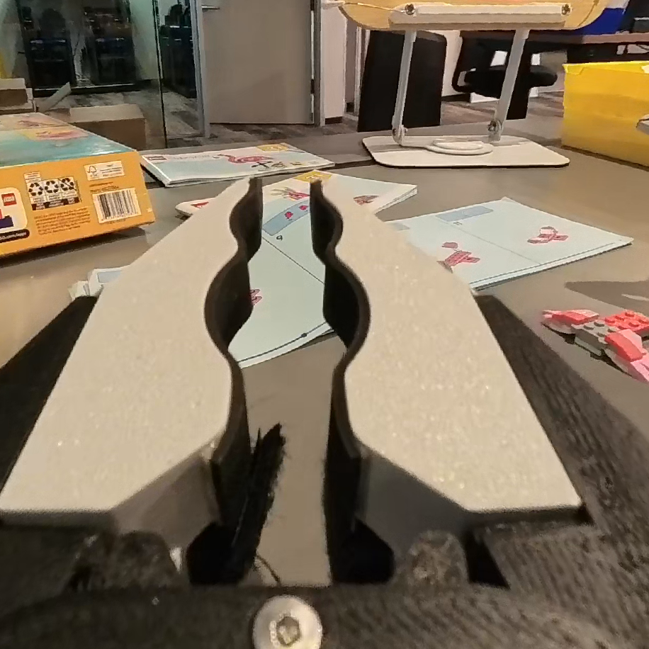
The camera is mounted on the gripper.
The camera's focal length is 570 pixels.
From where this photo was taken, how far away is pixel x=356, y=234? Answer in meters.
0.111
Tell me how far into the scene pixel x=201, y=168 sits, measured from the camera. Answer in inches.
23.6
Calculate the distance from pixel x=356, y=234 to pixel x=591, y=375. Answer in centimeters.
22.3
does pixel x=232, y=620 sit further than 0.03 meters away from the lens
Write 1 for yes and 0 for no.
1
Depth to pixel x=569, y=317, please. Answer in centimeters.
31.9
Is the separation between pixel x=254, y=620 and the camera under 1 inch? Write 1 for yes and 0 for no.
0
